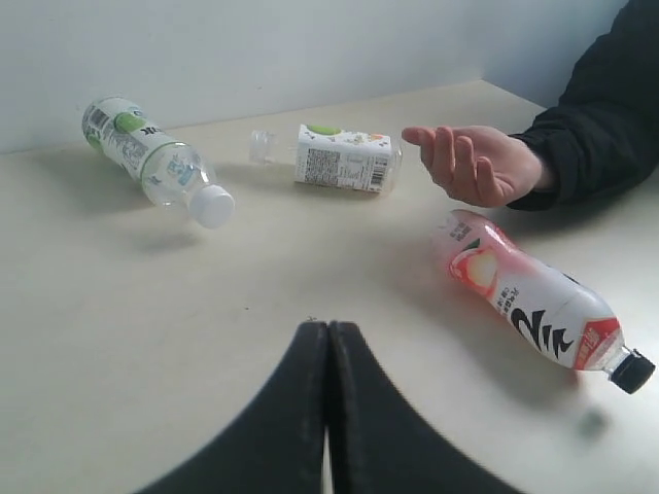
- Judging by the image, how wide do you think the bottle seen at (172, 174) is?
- 0.055m.
